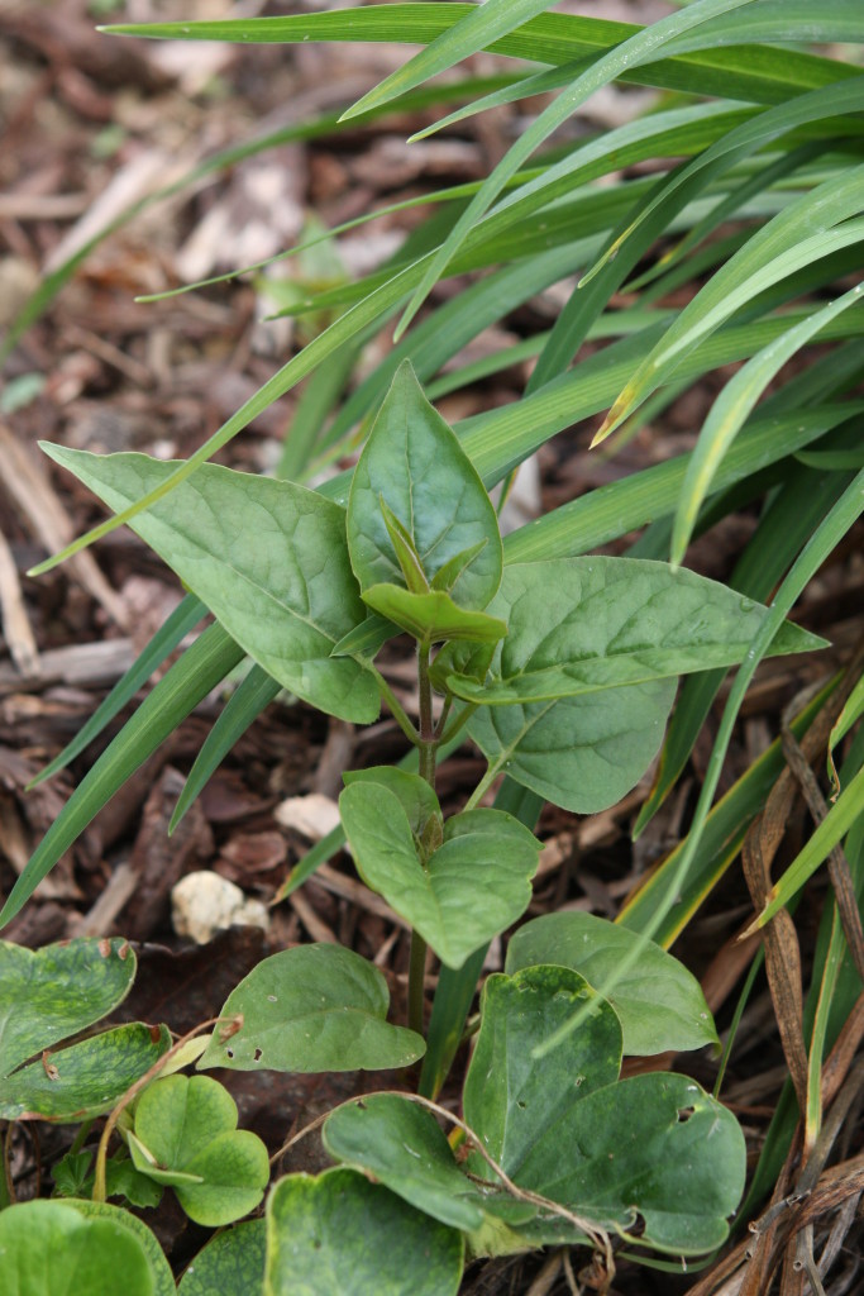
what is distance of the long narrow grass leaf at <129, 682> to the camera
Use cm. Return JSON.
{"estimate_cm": 35.2}

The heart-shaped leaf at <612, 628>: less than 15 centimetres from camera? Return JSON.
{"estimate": false}

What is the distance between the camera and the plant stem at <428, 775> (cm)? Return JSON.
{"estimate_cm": 32.4}

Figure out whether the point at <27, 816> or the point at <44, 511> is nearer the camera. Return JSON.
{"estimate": "point at <27, 816>"}

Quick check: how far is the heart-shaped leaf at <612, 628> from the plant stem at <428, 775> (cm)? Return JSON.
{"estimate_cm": 4.8}

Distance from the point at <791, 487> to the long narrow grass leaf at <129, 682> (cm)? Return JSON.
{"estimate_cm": 16.5}

